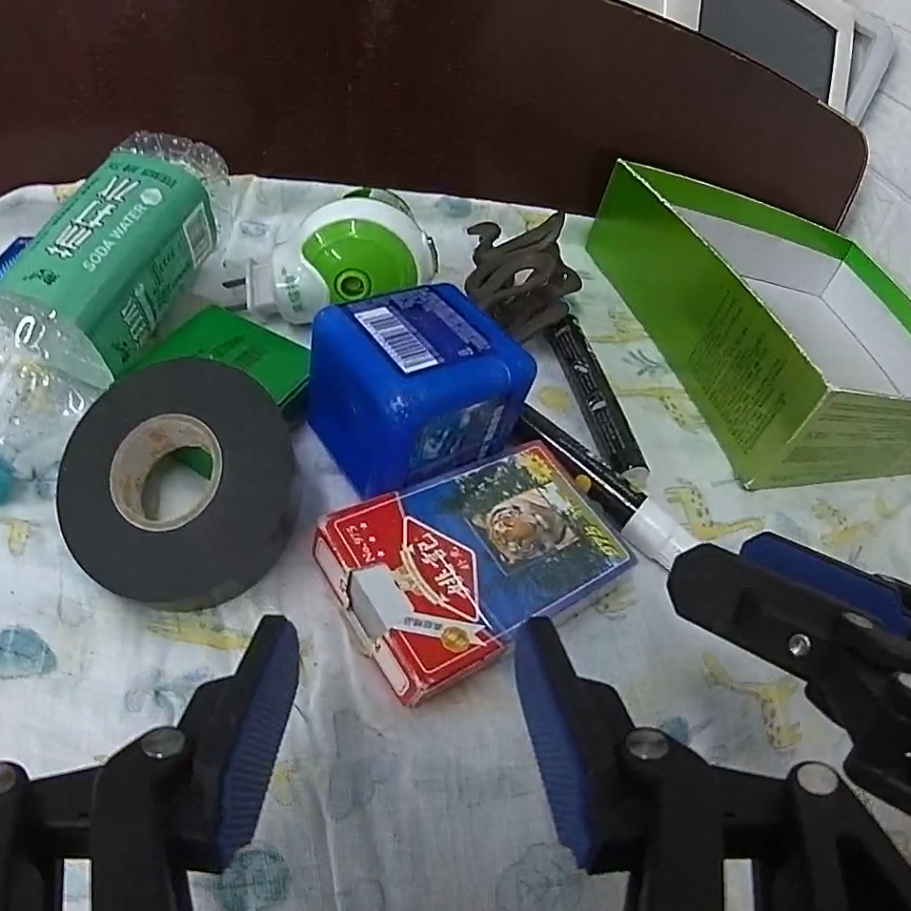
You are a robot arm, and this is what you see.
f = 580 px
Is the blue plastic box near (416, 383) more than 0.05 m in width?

Yes

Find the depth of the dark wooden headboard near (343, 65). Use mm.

251 mm

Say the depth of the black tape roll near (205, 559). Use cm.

14.9 cm

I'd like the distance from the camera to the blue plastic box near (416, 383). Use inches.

6.4 in

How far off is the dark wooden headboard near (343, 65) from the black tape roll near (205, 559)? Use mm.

265 mm

